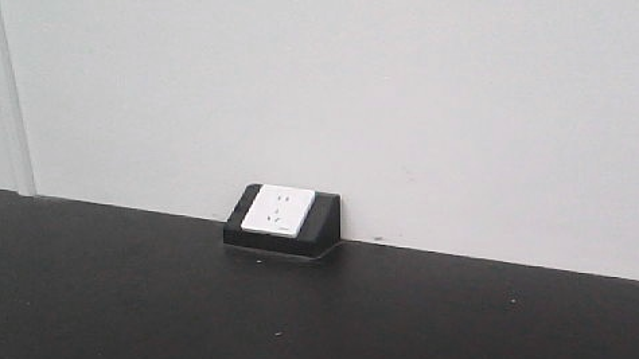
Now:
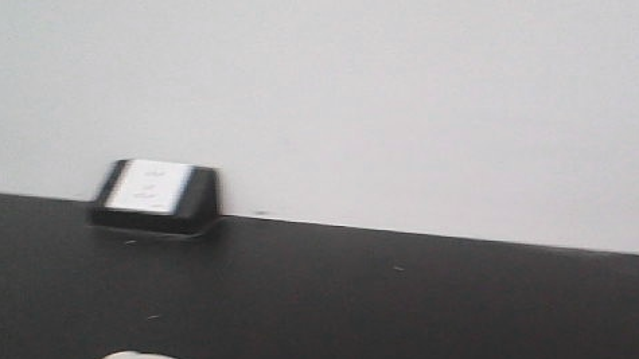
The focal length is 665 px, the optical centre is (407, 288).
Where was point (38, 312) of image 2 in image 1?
[177, 324]
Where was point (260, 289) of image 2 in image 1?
[376, 313]
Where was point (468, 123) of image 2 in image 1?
[591, 156]
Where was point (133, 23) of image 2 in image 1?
[275, 59]
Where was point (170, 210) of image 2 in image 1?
[295, 233]
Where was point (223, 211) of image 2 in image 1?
[344, 236]
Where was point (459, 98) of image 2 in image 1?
[583, 132]
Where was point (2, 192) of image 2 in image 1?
[149, 211]
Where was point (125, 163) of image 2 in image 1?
[256, 187]
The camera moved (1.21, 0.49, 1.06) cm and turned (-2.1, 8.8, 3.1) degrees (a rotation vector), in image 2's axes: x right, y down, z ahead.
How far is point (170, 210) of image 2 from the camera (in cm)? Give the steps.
In image 1: (295, 233)
Lens distortion: small
With the camera's turn undone = (295, 233) rotated by (2.1, -8.8, -3.1) degrees = (182, 215)
Disparity in x = 182 − 170 = 12 px
Pixels from centre = 182 − 407 = -225 px
Depth = (focal length × move right − pixels from centre × move ahead) ÷ disparity = (665 × 1.21 − (-225) × 1.06) ÷ 12 = (804.65 − (-238.5)) ÷ 12 = 1043.15 ÷ 12 = 86.9 cm
